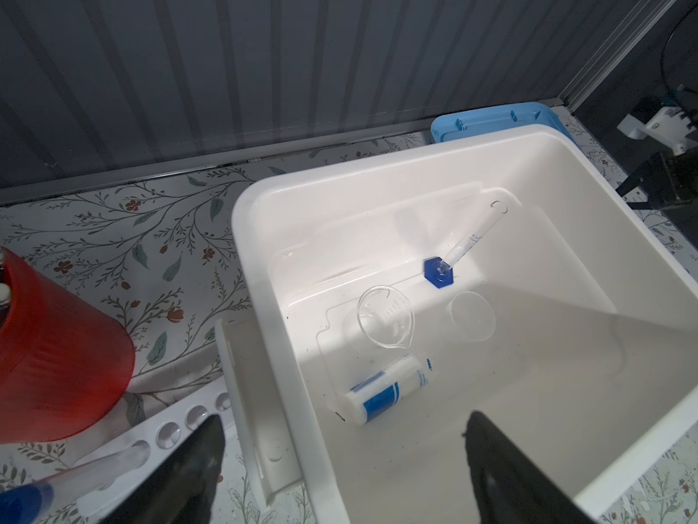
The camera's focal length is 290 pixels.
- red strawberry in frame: Nope.
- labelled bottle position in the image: (388, 391)
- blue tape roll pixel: Not in this picture.
